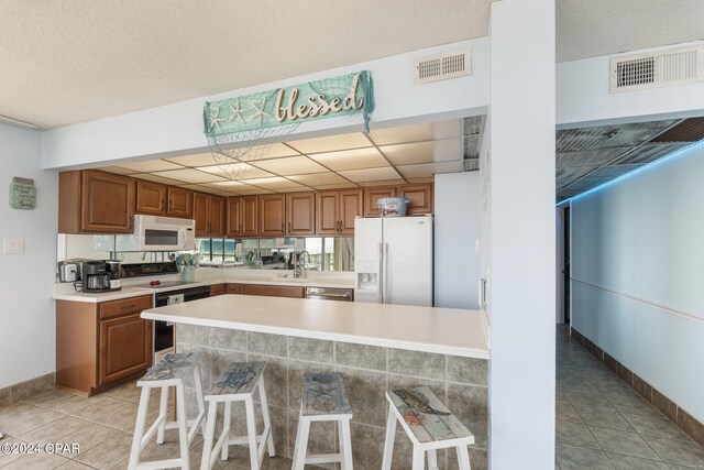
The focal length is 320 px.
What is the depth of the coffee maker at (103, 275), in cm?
300.0
